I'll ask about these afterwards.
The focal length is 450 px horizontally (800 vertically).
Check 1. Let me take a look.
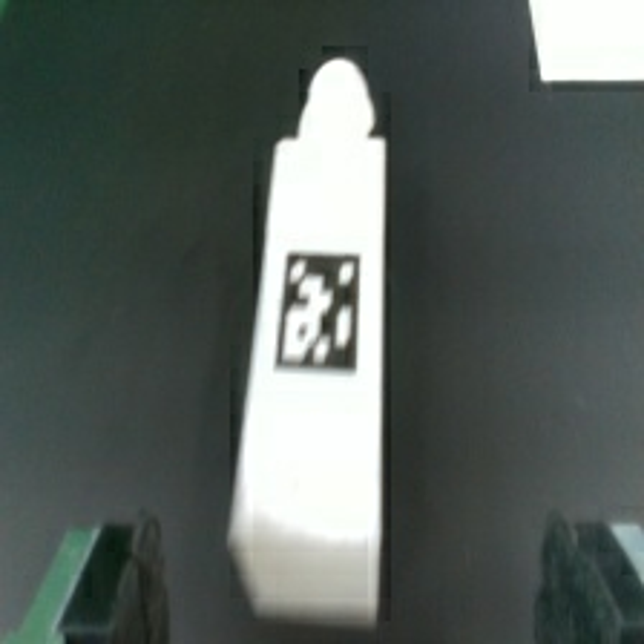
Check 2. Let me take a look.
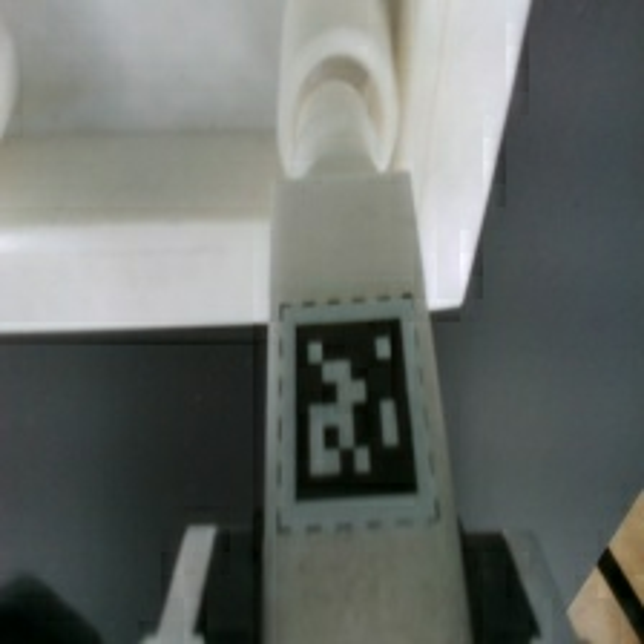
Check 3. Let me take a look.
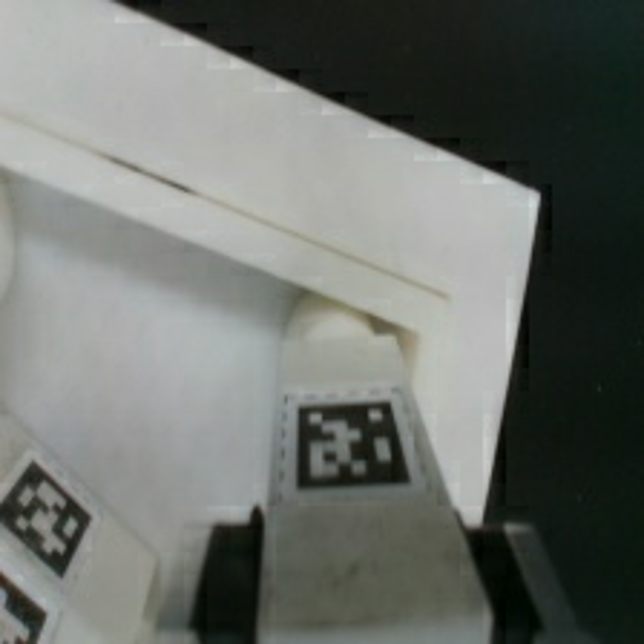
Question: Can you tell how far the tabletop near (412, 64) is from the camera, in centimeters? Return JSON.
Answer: {"estimate_cm": 14.3}

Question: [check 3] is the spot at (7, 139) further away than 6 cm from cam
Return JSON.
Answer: {"estimate": true}

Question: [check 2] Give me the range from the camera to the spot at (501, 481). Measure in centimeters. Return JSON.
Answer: {"estimate_cm": 27.4}

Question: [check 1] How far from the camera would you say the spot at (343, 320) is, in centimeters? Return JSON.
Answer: {"estimate_cm": 10.8}

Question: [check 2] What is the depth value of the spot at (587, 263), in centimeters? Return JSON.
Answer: {"estimate_cm": 19.7}

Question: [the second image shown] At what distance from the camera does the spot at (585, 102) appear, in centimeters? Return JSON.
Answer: {"estimate_cm": 16.1}

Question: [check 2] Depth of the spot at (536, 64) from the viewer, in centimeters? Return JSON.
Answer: {"estimate_cm": 15.3}

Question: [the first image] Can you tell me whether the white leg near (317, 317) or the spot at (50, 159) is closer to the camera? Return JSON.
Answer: {"estimate": "white leg near (317, 317)"}

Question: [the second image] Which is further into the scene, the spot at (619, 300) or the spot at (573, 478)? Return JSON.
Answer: {"estimate": "spot at (573, 478)"}

